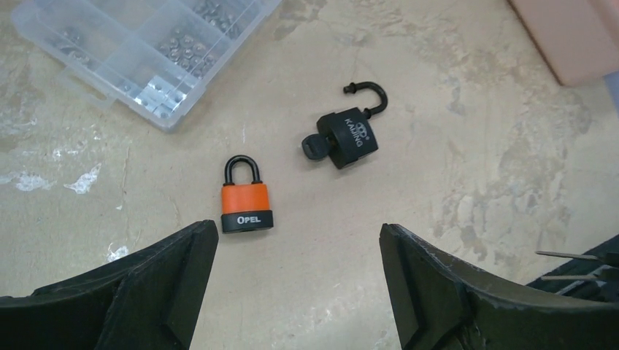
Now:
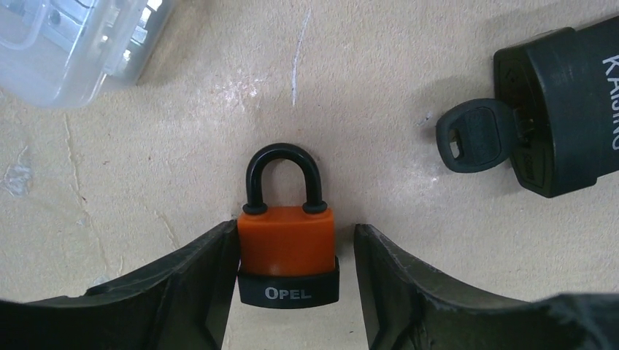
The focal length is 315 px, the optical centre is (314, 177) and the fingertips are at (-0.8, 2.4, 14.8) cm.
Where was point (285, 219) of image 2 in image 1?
[245, 184]
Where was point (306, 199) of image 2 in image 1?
[253, 179]
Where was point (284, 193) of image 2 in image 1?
[240, 182]
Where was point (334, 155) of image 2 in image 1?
[263, 163]
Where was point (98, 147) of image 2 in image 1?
[142, 163]
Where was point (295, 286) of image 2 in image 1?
[253, 213]
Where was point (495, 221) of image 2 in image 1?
[336, 191]
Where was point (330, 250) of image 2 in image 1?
[267, 199]
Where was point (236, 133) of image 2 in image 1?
[217, 154]
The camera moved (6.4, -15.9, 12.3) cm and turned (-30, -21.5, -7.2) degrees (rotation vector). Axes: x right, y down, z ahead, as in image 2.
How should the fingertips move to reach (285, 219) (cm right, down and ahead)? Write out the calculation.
Match in image 1: (245, 184)
Lens distortion: small
Without the rotation = (245, 184) rotated by (30, 21.5, 7.2) degrees = (378, 1)
Parallax in y = 1 − 219 = -218 px
Pixels from centre = 1 − 177 = -176 px
Depth = (focal length × move down − pixels from centre × move ahead) / parallax = (315 × (-15.9) − (-176) × 12.3) / (-218) = (-5008.5 − (-2164.8)) / (-218) = -2843.7 / (-218) = 13.0 cm
Right of the camera = (x − centre x) × depth / focal length = (285 − 314) × 13.0 / 315 = -1.2 cm
Down from the camera = (y − centre y) × depth / focal length = (219 − 177) × 13.0 / 315 = 1.7 cm
Offset = (right, down, depth) − fingertips = (-1.2, 1.7, 13.0) − (-0.8, 2.4, 14.8) = (-0.4, -0.7, -1.8) cm
Is that point where the fingertips would close? maybe
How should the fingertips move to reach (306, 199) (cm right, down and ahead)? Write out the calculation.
Match in image 1: (253, 179)
Lens distortion: small
Without the rotation = (253, 179) rotated by (30, 21.5, 7.2) degrees = (387, -5)
Parallax in y = -5 − 199 = -204 px
Pixels from centre = -5 − 177 = -182 px
Depth = (focal length × move down − pixels from centre × move ahead) / parallax = (315 × (-15.9) − (-182) × 12.3) / (-204) = (-5008.5 − (-2238.6)) / (-204) = -2769.9 / (-204) = 13.6 cm
Right of the camera = (x − centre x) × depth / focal length = (306 − 314) × 13.6 / 315 = -0.3 cm
Down from the camera = (y − centre y) × depth / focal length = (199 − 177) × 13.6 / 315 = 0.9 cm
Offset = (right, down, depth) − fingertips = (-0.3, 0.9, 13.6) − (-0.8, 2.4, 14.8) = (0.5, -1.5, -1.2) cm
Is that point where the fingertips would close? no
